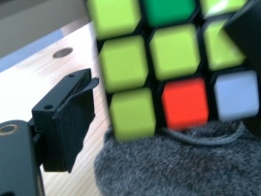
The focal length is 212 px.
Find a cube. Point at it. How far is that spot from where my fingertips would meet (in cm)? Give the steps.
Where the fingertips would meet: at (164, 83), depth: about 11.2 cm
Cube: at (173, 50), depth: about 6.5 cm
Ahead = object depth - fingertip depth = 6.5 - 11.2 = -4.7 cm
Right of the fingertips: about -0.1 cm
Down from the fingertips: about -1.1 cm
Straight-line distance = sqrt(ahead^2 + right^2 + down^2) = sqrt((-4.7)^2 + (-0.1)^2 + (-1.1)^2) = 4.8 cm
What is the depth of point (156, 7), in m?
0.060
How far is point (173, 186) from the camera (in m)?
0.167
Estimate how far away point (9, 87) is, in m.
0.409
